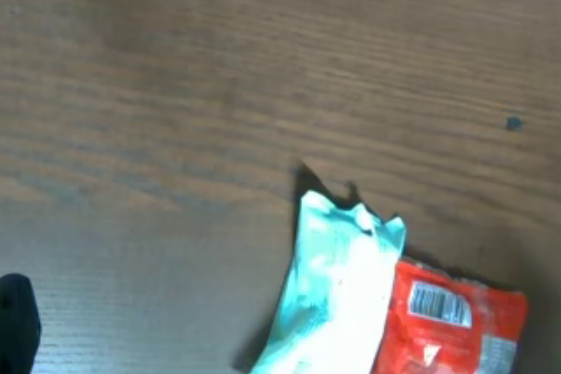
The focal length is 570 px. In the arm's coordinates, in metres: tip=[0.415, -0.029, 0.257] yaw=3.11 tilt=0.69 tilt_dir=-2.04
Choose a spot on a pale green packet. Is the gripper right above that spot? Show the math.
Pale green packet: pixel (311, 369)
Going straight down, the gripper lands at: (154, 226)
Offset right in the image ≈ 0.093 m
Offset up in the image ≈ -0.082 m
Image right, in the arm's axes = (cos(yaw), sin(yaw)) = (cos(3.11), sin(3.11)) = (-1.000, 0.032)
Image up, in the arm's axes = (-sin(yaw), cos(yaw)) = (-0.032, -1.000)
Move = offset right * image right + offset up * image up = 0.093 * (-1.000, 0.032) + (-0.082) * (-0.032, -1.000) = (-0.090, 0.085) m
New position = tip + move = (0.415, -0.029) + (-0.090, 0.085) = (0.325, 0.056) m
Distance to move = sqrt((-0.090)^2 + 0.085^2) = 0.124 m
Lined up (within 0.02 m)? 0.124 >= 0.02, so no
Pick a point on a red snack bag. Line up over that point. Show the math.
Red snack bag: pixel (456, 318)
Going straight down, the gripper lands at: (154, 226)
Offset right in the image ≈ 0.189 m
Offset up in the image ≈ -0.057 m
Image right, in the arm's axes = (cos(yaw), sin(yaw)) = (cos(3.11), sin(3.11)) = (-1.000, 0.032)
Image up, in the arm's axes = (-sin(yaw), cos(yaw)) = (-0.032, -1.000)
Move = offset right * image right + offset up * image up = 0.189 * (-1.000, 0.032) + (-0.057) * (-0.032, -1.000) = (-0.187, 0.063) m
New position = tip + move = (0.415, -0.029) + (-0.187, 0.063) = (0.228, 0.034) m
Distance to move = sqrt((-0.187)^2 + 0.063^2) = 0.197 m
Lined up to begin with (within 0.02 m)? 0.197 >= 0.02, so no
